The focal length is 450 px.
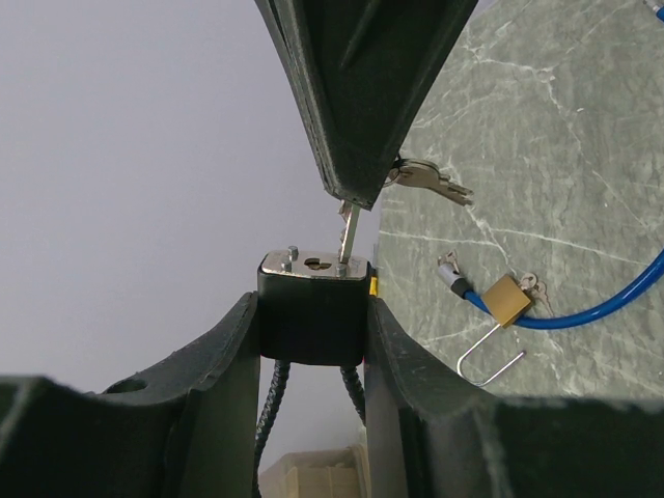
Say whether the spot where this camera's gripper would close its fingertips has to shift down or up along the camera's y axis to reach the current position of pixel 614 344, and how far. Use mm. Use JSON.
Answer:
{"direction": "down", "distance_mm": 74}

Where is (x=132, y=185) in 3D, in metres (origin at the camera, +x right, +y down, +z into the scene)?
(-0.307, -0.098, 0.692)

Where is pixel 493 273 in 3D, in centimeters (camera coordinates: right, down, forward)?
(21.3, 3.2, 58.7)

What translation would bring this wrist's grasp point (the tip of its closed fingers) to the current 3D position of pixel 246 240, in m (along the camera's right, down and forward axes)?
(-0.139, -0.033, 0.607)

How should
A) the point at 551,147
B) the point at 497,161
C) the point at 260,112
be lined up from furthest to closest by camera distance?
the point at 260,112 → the point at 497,161 → the point at 551,147

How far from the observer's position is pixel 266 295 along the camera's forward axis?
0.132 m

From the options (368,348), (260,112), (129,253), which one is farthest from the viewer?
(260,112)

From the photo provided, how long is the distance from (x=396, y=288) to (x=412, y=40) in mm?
675

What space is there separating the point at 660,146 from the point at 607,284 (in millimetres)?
143

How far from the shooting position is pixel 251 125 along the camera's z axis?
790 millimetres

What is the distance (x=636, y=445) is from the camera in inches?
1.23

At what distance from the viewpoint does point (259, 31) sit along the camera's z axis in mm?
824

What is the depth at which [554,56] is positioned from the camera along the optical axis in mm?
571

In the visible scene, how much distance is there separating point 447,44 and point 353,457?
1.849ft

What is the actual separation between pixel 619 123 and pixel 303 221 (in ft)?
1.640

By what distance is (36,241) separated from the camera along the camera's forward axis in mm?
626

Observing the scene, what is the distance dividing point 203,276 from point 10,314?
0.259 metres

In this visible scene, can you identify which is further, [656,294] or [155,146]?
[155,146]

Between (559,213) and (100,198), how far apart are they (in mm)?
630

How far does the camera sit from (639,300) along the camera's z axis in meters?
0.413

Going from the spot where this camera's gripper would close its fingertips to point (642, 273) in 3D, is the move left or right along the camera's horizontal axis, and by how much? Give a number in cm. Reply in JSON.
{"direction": "right", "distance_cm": 29.3}

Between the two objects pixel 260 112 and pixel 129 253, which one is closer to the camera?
pixel 129 253

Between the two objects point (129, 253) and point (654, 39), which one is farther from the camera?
point (129, 253)

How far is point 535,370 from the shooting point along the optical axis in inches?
19.56

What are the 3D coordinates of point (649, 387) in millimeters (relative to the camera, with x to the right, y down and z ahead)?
(282, 123, 388)

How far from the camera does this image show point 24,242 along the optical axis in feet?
2.033

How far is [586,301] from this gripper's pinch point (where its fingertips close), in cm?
41.3
